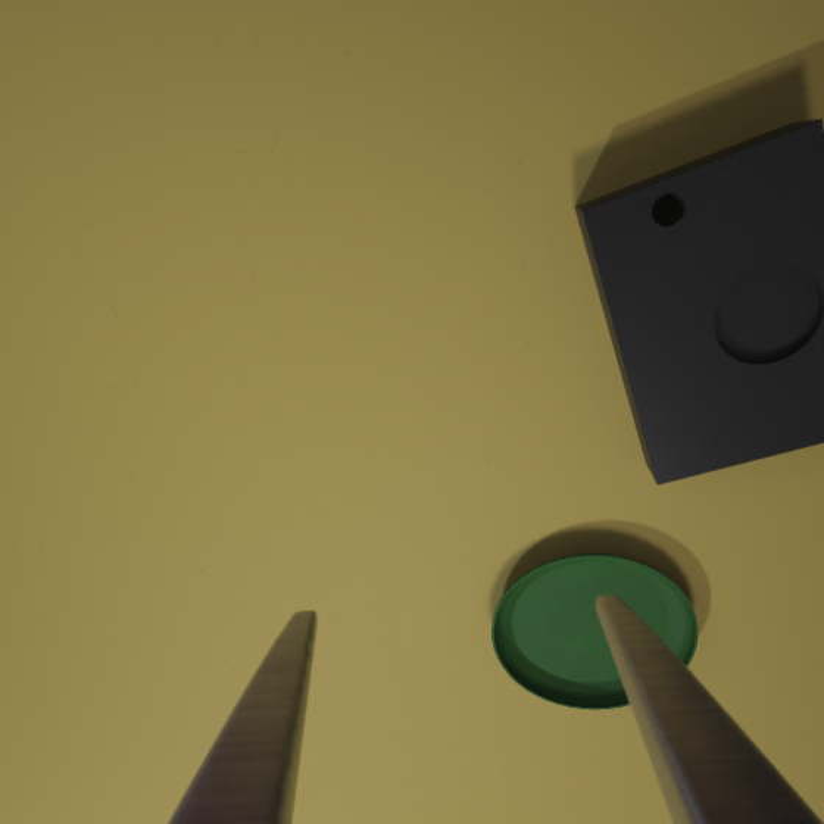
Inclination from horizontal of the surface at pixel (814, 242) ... 0 degrees
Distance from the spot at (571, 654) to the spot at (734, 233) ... 33 centimetres
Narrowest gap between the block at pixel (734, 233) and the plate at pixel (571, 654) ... 7 centimetres
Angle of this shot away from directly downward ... 24 degrees
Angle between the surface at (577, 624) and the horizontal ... 0 degrees
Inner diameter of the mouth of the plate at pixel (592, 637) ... 14 centimetres
